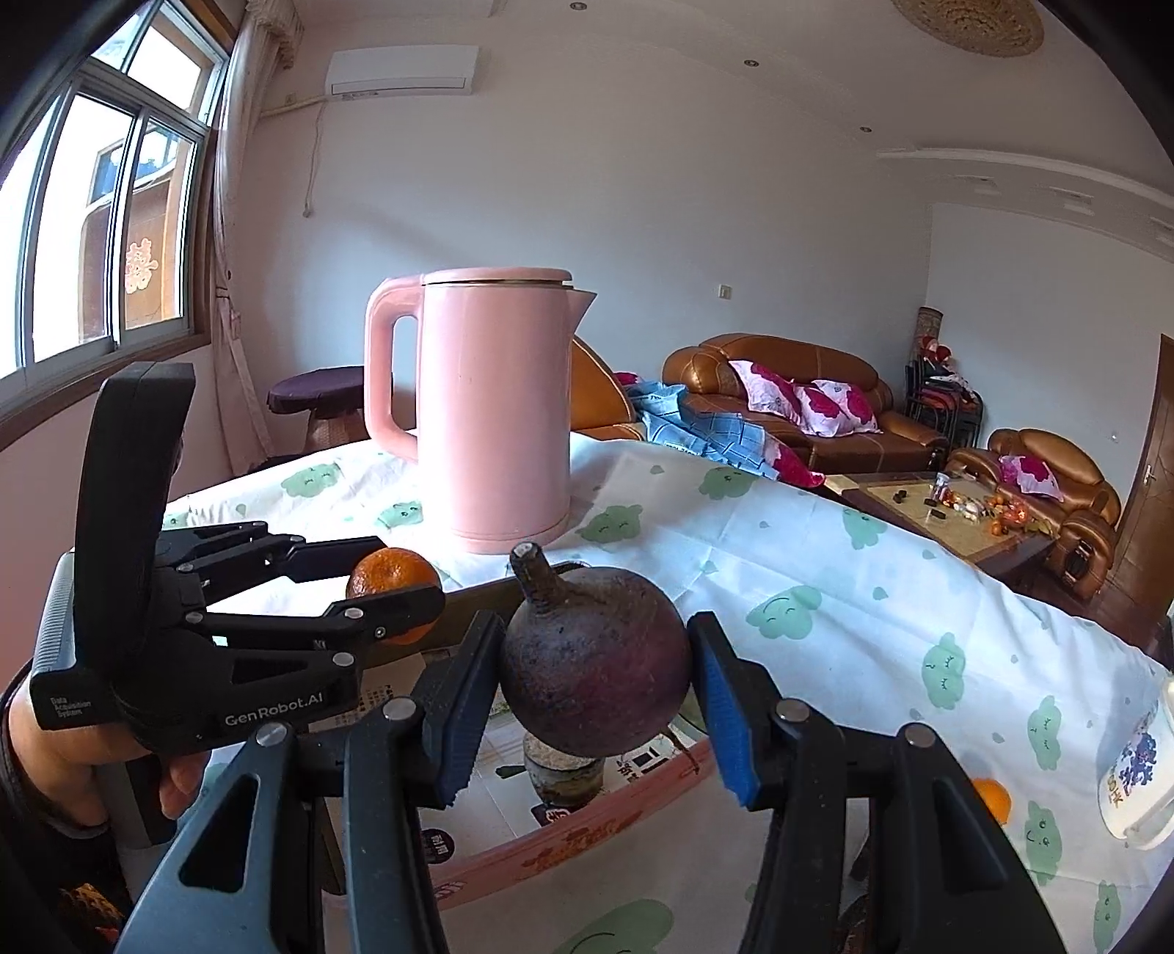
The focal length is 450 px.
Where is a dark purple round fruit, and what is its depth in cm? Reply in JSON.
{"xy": [596, 660], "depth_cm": 9.0}
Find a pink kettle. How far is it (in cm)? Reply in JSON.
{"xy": [495, 332], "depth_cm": 29.8}
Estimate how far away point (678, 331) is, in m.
2.63
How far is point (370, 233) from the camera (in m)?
1.80
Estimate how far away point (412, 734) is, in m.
0.07
